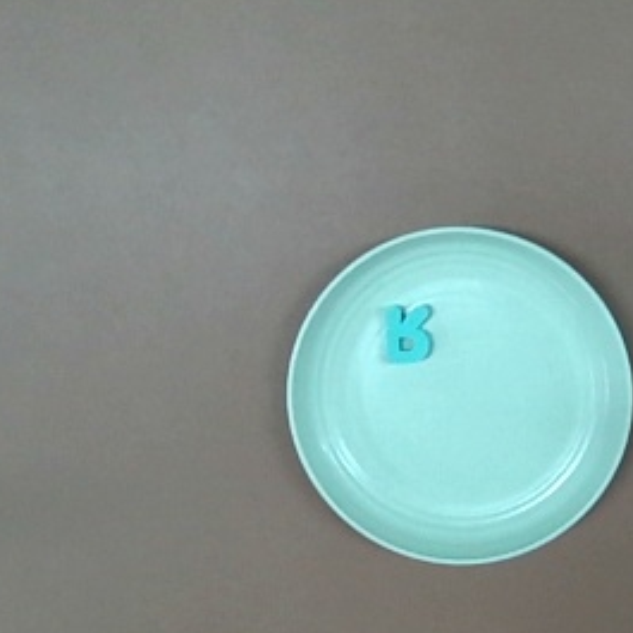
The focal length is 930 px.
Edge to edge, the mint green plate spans 0.201 m.
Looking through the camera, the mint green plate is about 0.561 m away.
